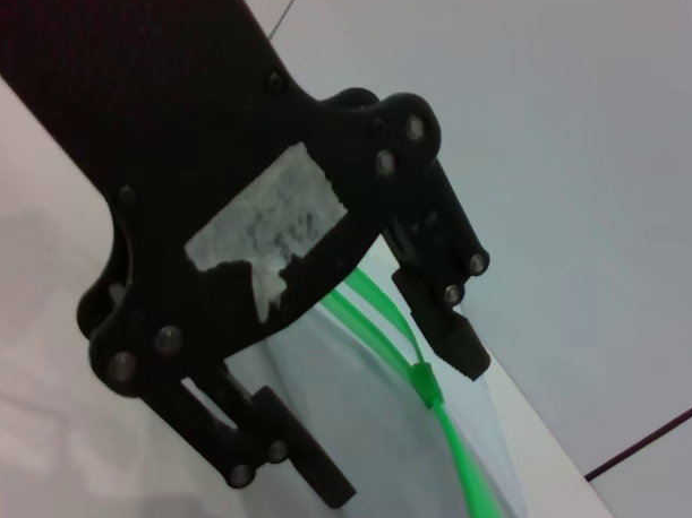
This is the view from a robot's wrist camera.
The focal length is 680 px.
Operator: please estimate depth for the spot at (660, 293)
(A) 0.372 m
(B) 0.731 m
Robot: (A) 0.372 m
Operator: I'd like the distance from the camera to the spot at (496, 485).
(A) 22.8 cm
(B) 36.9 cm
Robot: (B) 36.9 cm
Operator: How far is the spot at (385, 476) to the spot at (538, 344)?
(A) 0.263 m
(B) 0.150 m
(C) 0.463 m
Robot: (B) 0.150 m
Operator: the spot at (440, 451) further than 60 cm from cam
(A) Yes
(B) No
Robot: (B) No
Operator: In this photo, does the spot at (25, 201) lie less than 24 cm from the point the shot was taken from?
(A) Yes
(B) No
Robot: (B) No
